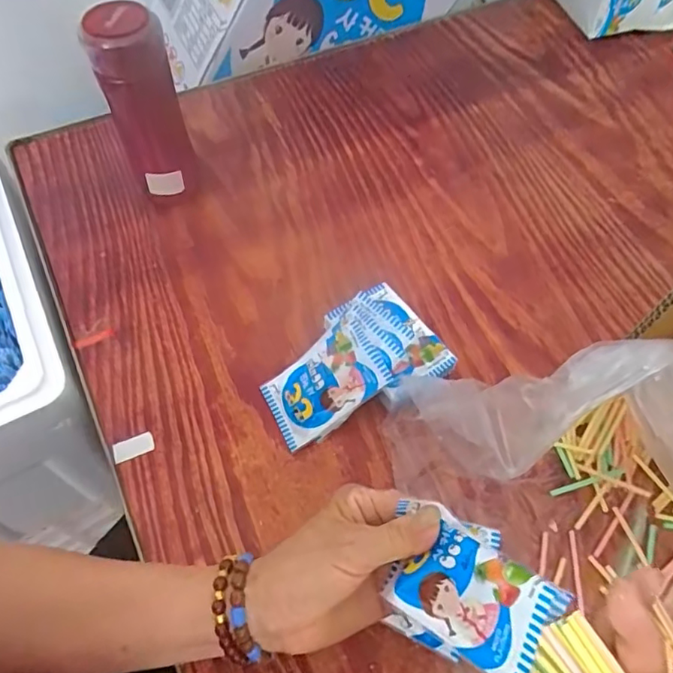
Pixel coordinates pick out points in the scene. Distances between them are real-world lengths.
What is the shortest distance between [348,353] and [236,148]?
341 millimetres

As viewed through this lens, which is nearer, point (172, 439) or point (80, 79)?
point (172, 439)

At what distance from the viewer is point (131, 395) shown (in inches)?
18.60

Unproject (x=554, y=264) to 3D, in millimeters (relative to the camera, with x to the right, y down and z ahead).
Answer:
(222, -73, 552)

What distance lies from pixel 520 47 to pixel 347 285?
479mm

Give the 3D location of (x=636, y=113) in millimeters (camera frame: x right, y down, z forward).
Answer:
(372, -276, 671)

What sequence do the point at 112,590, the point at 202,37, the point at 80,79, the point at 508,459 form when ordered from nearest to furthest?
the point at 112,590, the point at 508,459, the point at 202,37, the point at 80,79

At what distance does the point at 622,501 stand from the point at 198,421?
1.129 ft

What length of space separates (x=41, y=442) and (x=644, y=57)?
0.879 metres

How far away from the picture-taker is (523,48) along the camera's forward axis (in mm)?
756

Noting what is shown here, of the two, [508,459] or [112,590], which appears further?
[508,459]

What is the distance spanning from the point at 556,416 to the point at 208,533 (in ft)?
0.878

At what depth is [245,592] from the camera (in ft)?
0.974

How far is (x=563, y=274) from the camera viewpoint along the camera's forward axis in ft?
1.789

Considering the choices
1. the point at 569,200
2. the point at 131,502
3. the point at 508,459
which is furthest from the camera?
the point at 569,200

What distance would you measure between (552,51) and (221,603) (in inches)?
31.36

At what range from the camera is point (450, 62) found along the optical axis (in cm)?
74.3

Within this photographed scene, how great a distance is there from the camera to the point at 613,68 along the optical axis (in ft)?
2.391

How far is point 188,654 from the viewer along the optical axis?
0.308 meters

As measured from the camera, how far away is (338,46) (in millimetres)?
775

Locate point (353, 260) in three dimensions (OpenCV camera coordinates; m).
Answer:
(0.017, -0.079, 0.558)

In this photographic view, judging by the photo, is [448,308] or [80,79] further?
[80,79]

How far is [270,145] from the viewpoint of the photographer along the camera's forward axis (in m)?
0.642
